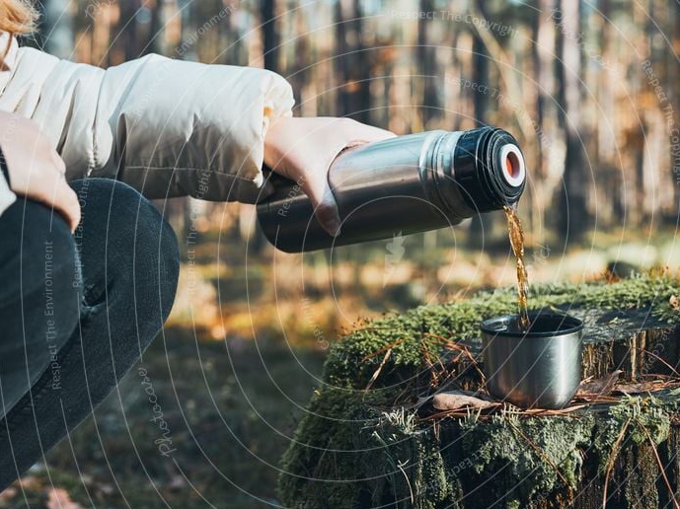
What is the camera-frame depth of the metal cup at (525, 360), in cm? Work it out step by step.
Opposite edges: (483, 360), (582, 360)
Real span across the line of sight: about 24.0 cm
Span in the image = 582 - 483 = 99 px
Focal length: about 760 px
Distance from the camera = focal length * real span / span in the image = 760 * 24.0 / 99 = 184.2 cm
